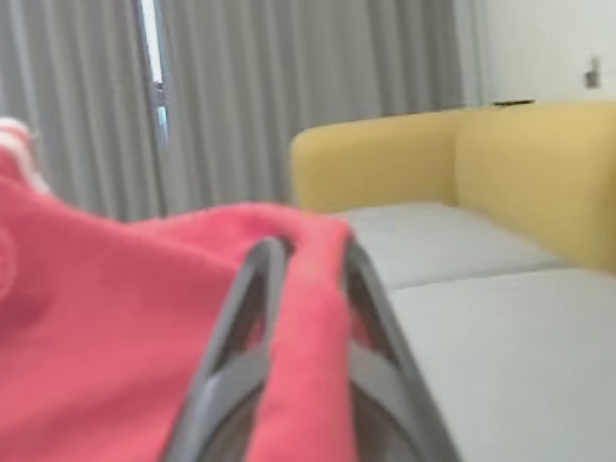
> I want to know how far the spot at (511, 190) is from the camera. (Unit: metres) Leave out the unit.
2.146
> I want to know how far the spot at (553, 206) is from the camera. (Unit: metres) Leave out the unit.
1.847
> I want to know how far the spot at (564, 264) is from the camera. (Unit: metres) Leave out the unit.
1.598
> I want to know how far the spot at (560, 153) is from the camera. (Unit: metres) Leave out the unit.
1.795
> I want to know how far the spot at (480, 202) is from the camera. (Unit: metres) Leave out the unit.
2.440
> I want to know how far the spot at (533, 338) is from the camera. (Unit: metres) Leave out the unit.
1.110
